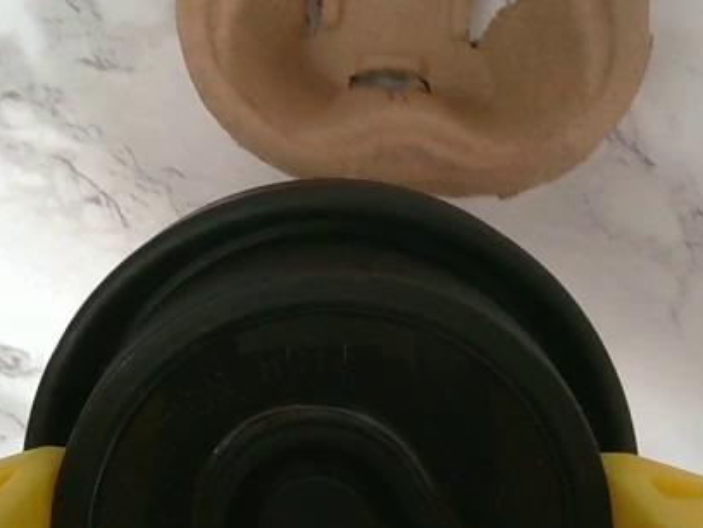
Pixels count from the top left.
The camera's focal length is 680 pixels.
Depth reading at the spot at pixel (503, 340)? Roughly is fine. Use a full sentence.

The camera sees the spot at pixel (503, 340) at a depth of 81 millimeters.

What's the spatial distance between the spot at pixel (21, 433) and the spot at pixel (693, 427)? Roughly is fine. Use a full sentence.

The spot at pixel (693, 427) lies at a distance from the spot at pixel (21, 433) of about 212 millimeters.

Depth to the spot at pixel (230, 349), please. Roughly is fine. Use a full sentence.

In this image, the depth of the spot at pixel (230, 349) is roughly 80 millimeters.

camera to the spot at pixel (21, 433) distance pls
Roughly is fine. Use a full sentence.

The spot at pixel (21, 433) is at a depth of 208 millimeters.

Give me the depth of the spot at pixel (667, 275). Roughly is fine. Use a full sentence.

In this image, the depth of the spot at pixel (667, 275) is roughly 217 millimeters.

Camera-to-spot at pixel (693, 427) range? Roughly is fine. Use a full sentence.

The spot at pixel (693, 427) sits 222 millimeters from the camera.

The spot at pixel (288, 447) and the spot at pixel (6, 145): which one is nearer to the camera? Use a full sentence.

Depth-wise, of the spot at pixel (288, 447) and the spot at pixel (6, 145), the nearer is the spot at pixel (288, 447).

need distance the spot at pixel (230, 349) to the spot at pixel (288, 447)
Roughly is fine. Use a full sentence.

Measured in 3D, the distance from the spot at pixel (230, 349) to the spot at pixel (288, 447) is 13 millimeters.

